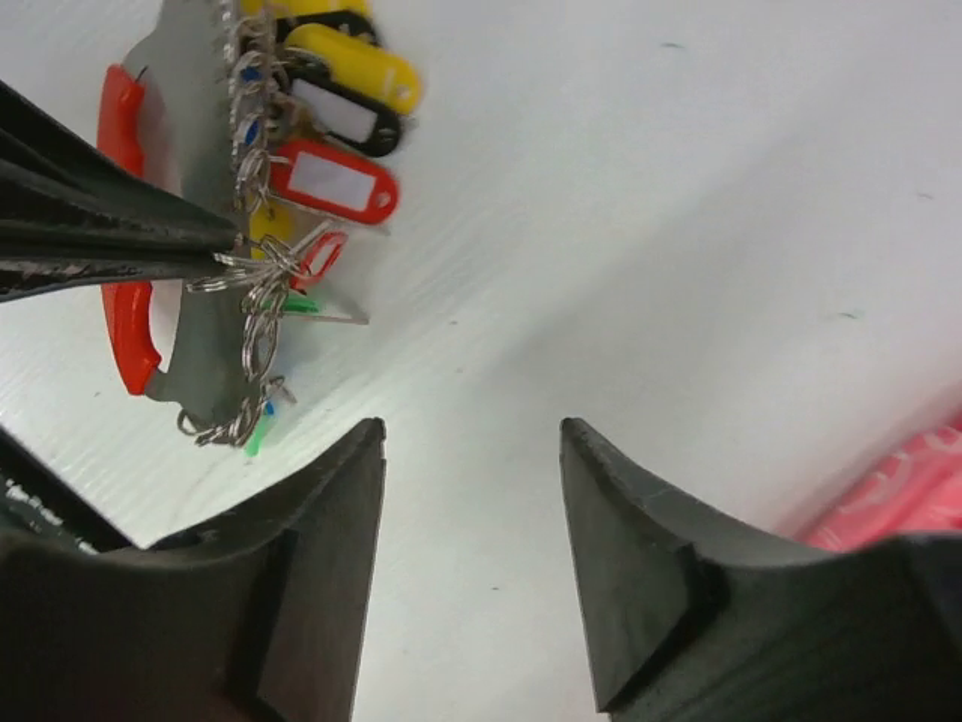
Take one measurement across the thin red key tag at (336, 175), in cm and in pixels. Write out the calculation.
Real span: about 2.3 cm
Edges: (325, 211), (344, 152)
Apparent span = sqrt((344 - 325)^2 + (211 - 152)^2) = 62 px
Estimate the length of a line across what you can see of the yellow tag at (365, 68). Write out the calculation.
Real span: about 4.8 cm
Edges: (291, 32), (421, 95)
Apparent span = sqrt((421 - 291)^2 + (95 - 32)^2) = 144 px
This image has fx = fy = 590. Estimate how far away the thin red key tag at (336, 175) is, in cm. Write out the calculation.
Depth = focal length * real span / apparent span = 590 * 2.3 / 62 = 21.9 cm
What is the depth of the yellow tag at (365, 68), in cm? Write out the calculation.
Depth = focal length * real span / apparent span = 590 * 4.8 / 144 = 19.7 cm
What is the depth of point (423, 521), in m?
0.263
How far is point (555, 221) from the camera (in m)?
0.236
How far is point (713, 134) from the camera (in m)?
0.232
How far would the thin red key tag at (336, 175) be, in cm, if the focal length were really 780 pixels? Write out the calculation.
Depth = focal length * real span / apparent span = 780 * 2.3 / 62 = 28.9 cm
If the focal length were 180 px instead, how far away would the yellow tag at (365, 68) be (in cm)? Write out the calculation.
Depth = focal length * real span / apparent span = 180 * 4.8 / 144 = 6.0 cm
